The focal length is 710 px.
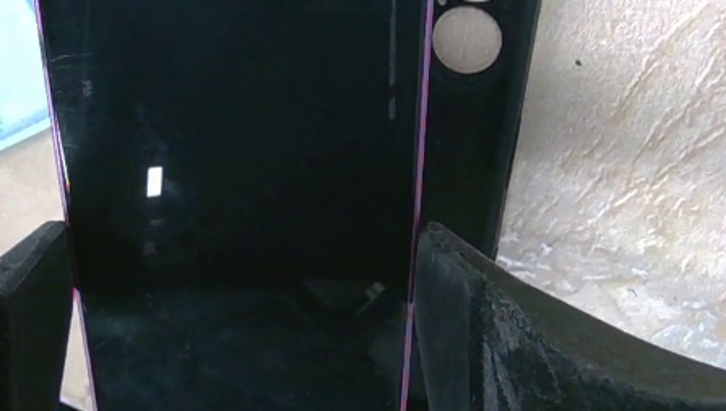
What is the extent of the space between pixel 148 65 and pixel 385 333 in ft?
0.239

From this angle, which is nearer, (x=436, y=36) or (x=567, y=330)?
(x=567, y=330)

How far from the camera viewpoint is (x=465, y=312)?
11.7 cm

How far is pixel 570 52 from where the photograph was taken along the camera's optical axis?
17.0cm

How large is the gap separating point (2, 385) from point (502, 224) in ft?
0.433

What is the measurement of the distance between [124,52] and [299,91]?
33mm

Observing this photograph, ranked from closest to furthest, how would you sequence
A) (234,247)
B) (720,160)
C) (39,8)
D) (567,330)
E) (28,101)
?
1. (567,330)
2. (39,8)
3. (234,247)
4. (720,160)
5. (28,101)

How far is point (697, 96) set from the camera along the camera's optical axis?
16.6 cm

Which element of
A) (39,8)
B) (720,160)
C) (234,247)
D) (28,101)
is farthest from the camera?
(28,101)

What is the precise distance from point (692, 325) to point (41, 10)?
6.62 inches

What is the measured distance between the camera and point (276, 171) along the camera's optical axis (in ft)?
0.440

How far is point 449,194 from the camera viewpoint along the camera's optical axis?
0.622ft

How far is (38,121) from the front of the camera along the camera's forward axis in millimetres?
229

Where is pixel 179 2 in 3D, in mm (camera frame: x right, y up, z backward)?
(-32, 36, -120)

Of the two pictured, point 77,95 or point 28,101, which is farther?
point 28,101

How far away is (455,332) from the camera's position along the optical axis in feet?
0.402

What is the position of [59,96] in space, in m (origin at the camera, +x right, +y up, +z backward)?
(-0.057, 0.020, -0.124)

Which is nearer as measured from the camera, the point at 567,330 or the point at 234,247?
the point at 567,330

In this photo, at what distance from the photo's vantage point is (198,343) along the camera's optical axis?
14.8 cm

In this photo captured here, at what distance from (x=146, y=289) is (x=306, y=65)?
57 mm

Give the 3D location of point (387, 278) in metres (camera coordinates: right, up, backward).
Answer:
(0.004, -0.015, -0.145)

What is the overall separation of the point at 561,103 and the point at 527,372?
9.8 centimetres

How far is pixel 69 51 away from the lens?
0.121 metres
